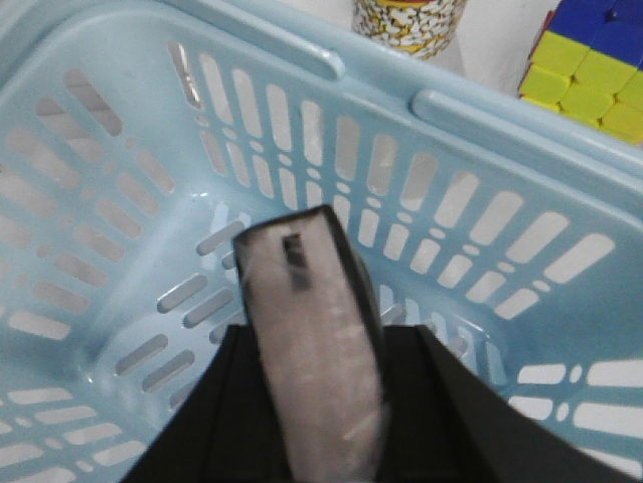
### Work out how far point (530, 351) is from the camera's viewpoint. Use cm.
29.5

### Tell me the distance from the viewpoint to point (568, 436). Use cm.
22.2

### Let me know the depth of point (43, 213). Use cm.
25.7

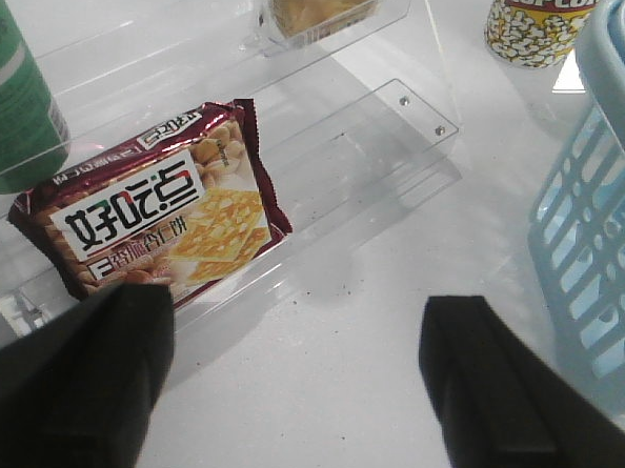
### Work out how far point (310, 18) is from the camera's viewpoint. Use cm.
34.2

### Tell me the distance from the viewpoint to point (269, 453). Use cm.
32.8

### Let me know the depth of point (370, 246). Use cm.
40.7

